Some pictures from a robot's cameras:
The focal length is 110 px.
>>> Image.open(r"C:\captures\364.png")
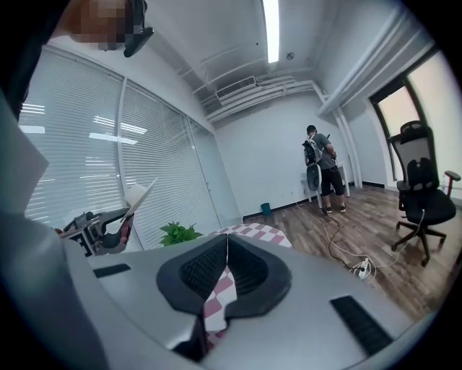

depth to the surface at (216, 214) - 1.56 m
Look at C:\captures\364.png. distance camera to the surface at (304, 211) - 1.94 m
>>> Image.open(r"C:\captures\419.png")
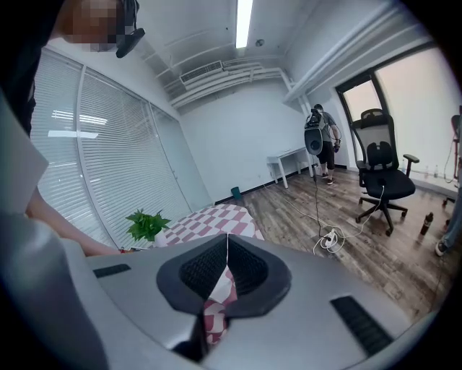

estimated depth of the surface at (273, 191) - 2.39 m
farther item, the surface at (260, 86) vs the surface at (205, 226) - the surface at (260, 86)
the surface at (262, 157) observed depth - 2.70 m
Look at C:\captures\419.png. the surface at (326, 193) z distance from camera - 1.45 m
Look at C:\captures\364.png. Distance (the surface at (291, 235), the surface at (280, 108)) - 2.92 m
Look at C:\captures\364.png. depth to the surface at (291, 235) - 1.43 m
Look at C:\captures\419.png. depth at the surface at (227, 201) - 2.79 m
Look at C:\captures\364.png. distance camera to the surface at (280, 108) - 2.40 m
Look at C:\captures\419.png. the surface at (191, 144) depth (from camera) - 2.57 m
